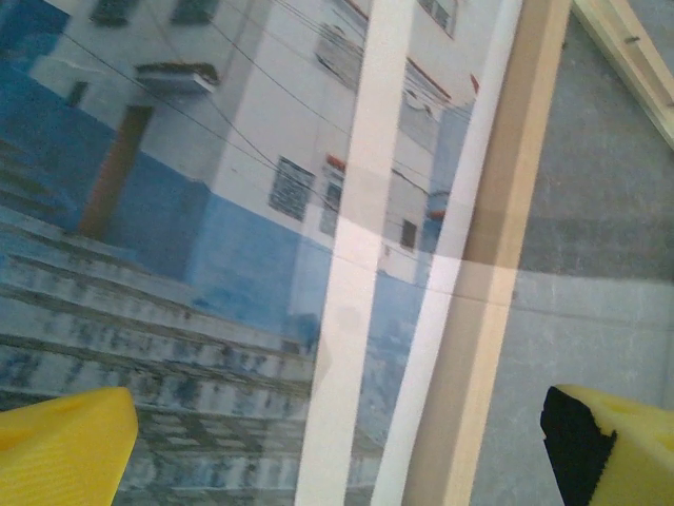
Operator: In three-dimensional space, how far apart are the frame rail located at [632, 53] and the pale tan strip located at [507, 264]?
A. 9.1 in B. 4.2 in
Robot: A
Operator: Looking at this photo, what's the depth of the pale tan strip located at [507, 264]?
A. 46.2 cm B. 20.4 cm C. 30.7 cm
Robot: B
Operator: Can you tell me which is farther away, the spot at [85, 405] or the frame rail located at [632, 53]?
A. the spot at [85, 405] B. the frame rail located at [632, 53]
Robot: B
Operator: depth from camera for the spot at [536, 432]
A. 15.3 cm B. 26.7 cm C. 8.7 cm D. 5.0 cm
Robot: B
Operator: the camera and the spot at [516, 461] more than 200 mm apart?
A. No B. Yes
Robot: B
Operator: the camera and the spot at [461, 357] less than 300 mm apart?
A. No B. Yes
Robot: B
